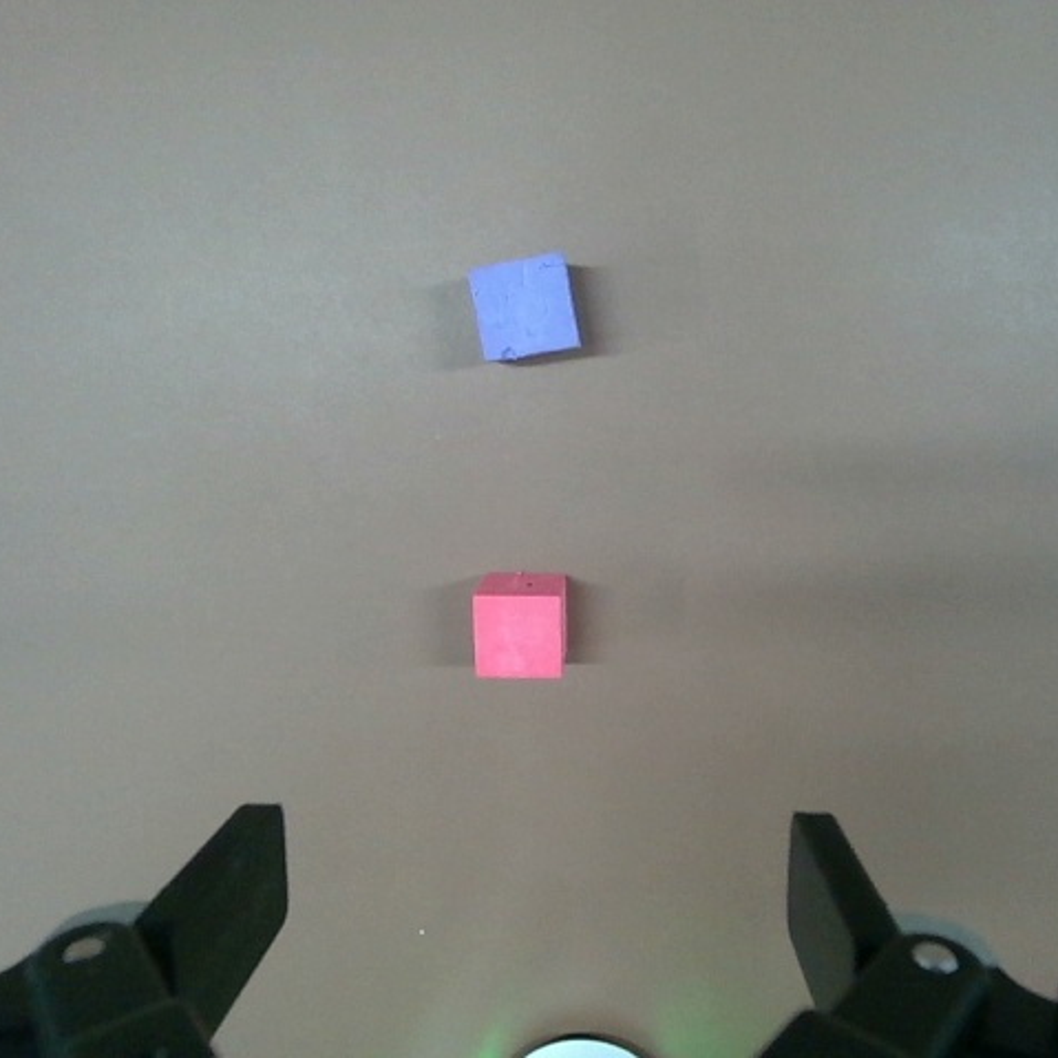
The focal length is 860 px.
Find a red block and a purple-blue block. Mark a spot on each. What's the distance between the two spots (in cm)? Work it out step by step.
Red block: at (520, 606), depth ≈ 58.4 cm
Purple-blue block: at (524, 305), depth ≈ 54.2 cm
Gap across the image ≈ 19.4 cm
Depth gap = 58.4 − 54.2 = 4.2 cm
Straight-line distance = √(gap across the image² + depth gap²) = √(19.4² + 4.2²) = 19.8 cm
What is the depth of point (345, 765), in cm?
67.0
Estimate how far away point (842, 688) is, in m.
0.648
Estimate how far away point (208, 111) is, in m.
0.578
